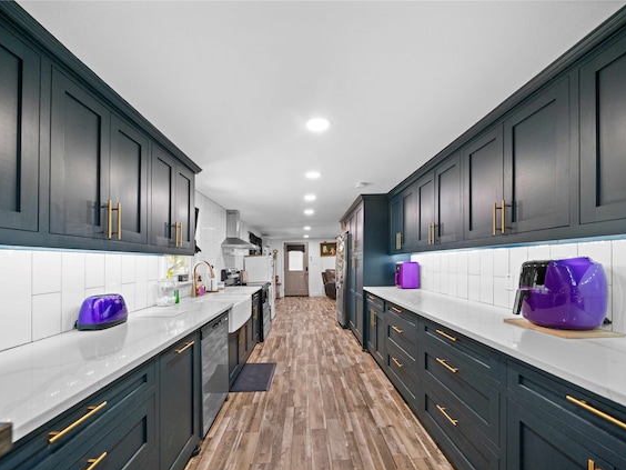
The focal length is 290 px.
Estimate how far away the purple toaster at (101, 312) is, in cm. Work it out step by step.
Opposite edges: (77, 317), (128, 311)
True size: about 30.9 cm
Size in pixels = sqrt((128 - 77)^2 + (317 - 311)^2) = 51 px
Depth = focal length * true size / size in pixels = 290 * 30.9 / 51 = 175.7 cm
